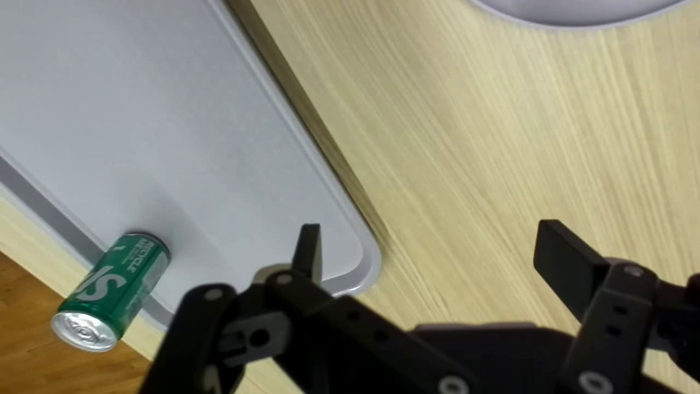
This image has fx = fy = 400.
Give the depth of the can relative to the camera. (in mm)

352

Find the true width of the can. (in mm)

56

